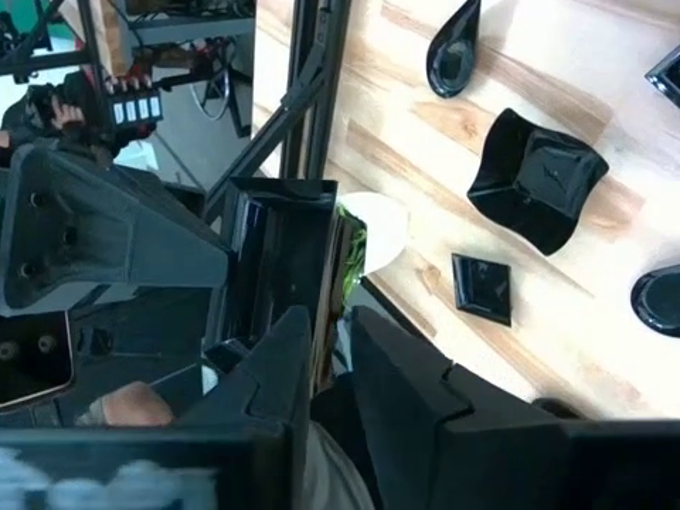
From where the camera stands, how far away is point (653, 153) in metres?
0.314

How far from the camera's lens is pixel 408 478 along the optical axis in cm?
7.2

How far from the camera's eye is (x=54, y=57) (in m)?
1.353

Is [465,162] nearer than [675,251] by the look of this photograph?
No

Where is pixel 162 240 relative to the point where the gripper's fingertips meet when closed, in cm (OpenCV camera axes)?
(-6.0, -2.3, 4.1)

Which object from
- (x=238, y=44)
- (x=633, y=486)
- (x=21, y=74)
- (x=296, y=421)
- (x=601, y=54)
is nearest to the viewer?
(x=633, y=486)

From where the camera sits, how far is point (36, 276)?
150 millimetres

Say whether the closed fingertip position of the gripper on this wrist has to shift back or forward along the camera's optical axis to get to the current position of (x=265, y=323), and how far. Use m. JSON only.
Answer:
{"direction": "forward", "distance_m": 0.041}

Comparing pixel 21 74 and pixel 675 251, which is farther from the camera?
pixel 21 74

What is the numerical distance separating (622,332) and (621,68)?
0.629 ft

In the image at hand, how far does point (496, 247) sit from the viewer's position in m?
0.437

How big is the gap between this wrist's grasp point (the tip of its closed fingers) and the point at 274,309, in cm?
4.5

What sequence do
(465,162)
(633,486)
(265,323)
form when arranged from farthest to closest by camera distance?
(465,162)
(265,323)
(633,486)

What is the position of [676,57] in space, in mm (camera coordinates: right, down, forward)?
(192, -113, 280)

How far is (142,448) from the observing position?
32mm

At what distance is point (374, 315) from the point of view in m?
0.100

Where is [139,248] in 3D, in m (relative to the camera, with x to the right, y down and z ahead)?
(-0.069, -0.002, 0.152)

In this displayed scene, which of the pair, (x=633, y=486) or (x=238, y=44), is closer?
(x=633, y=486)

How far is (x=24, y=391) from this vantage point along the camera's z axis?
0.183m

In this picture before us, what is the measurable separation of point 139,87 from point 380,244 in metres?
1.373

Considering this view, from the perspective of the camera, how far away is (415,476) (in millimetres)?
69

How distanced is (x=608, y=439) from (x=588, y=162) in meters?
0.323

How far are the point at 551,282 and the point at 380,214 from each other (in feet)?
0.560

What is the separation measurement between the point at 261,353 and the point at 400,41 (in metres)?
0.430

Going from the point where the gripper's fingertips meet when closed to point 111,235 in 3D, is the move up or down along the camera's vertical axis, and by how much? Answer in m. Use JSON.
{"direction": "up", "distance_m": 0.024}

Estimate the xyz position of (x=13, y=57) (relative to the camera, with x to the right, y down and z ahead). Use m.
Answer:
(-0.995, -0.604, 1.295)

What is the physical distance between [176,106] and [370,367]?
10.995ft
